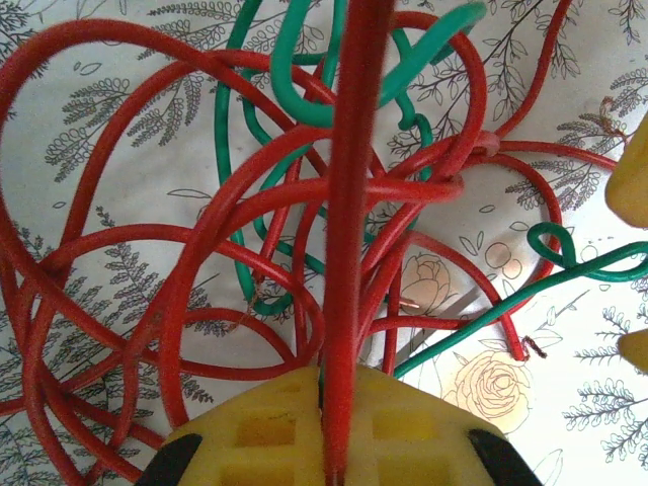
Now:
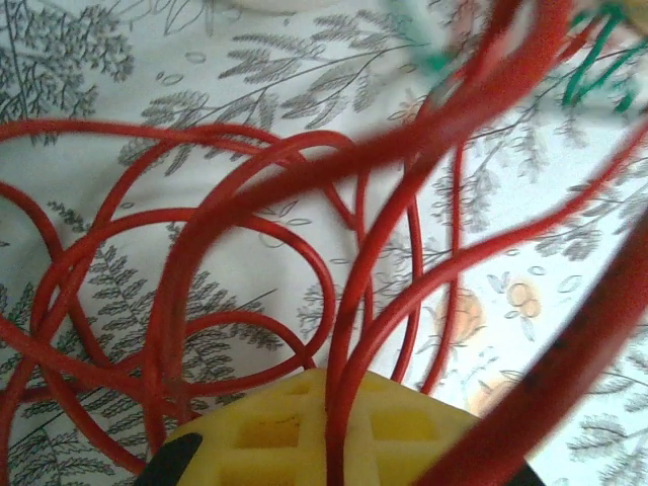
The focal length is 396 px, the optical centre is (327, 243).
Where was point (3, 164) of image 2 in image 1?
out of view
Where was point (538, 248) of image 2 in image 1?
[521, 200]
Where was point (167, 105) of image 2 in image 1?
[89, 96]
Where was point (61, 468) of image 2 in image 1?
[25, 459]
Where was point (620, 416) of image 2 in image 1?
[626, 379]
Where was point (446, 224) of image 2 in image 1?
hidden
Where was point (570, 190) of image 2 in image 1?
[558, 130]
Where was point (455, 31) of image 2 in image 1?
out of view
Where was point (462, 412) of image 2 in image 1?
on the gripper
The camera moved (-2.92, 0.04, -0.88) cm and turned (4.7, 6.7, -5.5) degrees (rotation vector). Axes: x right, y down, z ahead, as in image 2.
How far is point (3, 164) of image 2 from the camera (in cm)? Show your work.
Same point in image 1: out of view, so can't triangulate
Depth ≈ 10.0 cm
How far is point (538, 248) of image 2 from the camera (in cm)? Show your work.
Same point in image 1: (521, 200)
Lens distortion: small
Without the rotation = (521, 200) rotated by (-4.7, -6.7, 5.5) degrees = (467, 250)
Disparity in x = 467 - 538 = -71 px
Pixels from centre = 467 - 327 = 140 px
Depth = (focal length · move right - pixels from centre · move ahead) / disparity = (396 · (-2.92) - 140 · (-0.88)) / (-71) = (-1156.32 - (-123.2)) / (-71) = -1033.12 / (-71) = 14.6 cm
